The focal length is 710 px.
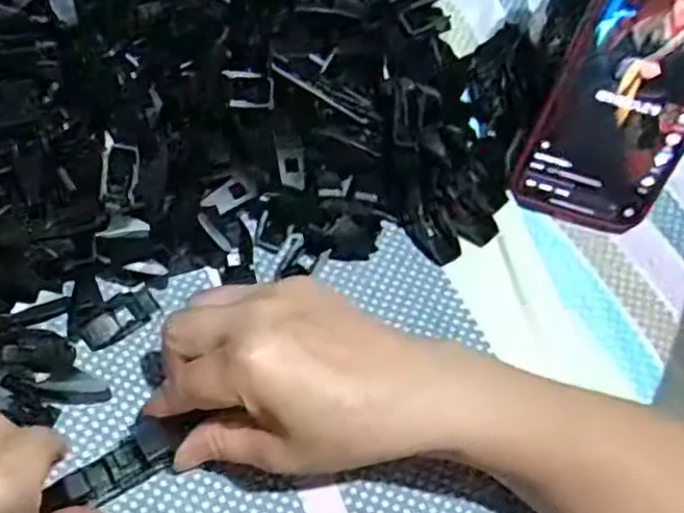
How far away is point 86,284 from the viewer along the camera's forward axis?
1.103ft

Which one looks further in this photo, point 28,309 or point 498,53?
point 498,53

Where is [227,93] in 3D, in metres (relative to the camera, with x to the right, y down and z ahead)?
(-0.065, -0.088, 0.395)

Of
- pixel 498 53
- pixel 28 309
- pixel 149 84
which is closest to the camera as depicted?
pixel 28 309

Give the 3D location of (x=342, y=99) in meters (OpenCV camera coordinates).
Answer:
(-0.004, -0.086, 0.416)

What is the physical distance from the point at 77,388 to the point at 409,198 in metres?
0.210

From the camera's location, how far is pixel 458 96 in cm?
47.0

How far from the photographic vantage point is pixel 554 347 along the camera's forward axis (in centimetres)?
40.3

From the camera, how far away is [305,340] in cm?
26.6

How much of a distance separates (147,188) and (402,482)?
0.632ft

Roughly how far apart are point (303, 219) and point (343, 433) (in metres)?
0.157

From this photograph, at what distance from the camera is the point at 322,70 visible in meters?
0.418

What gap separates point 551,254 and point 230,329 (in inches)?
8.85

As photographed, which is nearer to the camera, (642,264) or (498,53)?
(642,264)

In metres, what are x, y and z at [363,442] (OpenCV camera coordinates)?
(0.007, 0.070, 0.266)

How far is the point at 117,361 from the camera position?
1.085ft

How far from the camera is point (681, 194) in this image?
1.575 ft

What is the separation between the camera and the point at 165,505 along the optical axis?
0.302 metres

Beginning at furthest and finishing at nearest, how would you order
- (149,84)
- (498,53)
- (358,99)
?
(498,53) → (358,99) → (149,84)

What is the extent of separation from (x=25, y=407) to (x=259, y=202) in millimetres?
166

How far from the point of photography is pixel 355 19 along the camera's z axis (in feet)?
1.434

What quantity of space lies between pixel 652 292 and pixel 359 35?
0.708ft

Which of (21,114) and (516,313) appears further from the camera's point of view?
(516,313)
